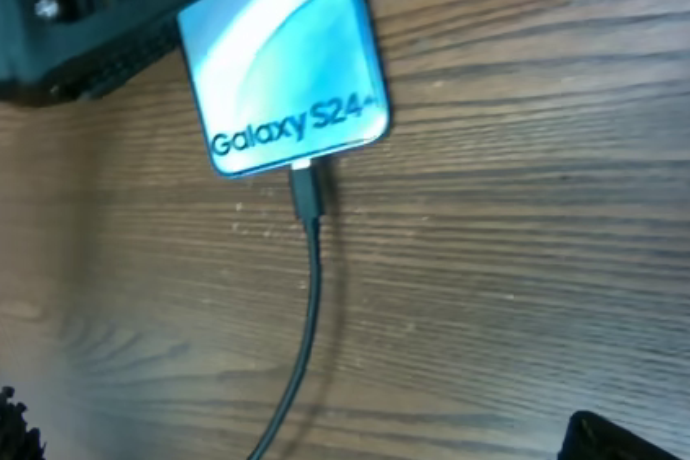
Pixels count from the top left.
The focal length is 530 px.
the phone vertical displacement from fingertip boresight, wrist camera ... 49 mm up
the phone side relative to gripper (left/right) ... left
